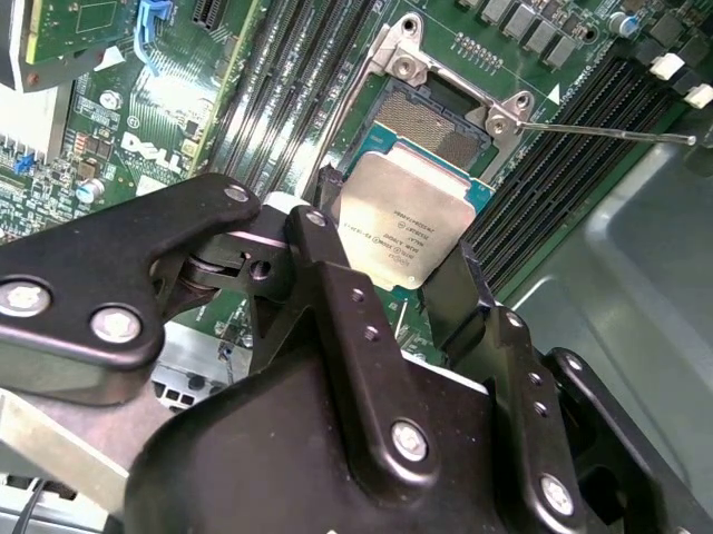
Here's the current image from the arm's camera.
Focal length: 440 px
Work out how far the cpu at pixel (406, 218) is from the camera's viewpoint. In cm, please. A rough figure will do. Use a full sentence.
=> The range from the camera to the cpu at pixel (406, 218) is 14cm.
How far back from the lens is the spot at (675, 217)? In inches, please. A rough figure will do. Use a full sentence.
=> The spot at (675, 217) sits 7in from the camera.
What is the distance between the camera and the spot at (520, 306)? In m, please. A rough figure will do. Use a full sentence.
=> The spot at (520, 306) sits 0.23m from the camera.
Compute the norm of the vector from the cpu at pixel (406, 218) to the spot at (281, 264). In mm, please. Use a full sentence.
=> Measured in 3D, the distance from the cpu at pixel (406, 218) to the spot at (281, 264) is 53mm.
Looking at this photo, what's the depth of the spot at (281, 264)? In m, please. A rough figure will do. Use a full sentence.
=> Relative to the camera, the spot at (281, 264) sits at a depth of 0.11m.
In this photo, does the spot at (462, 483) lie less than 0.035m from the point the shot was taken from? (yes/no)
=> no
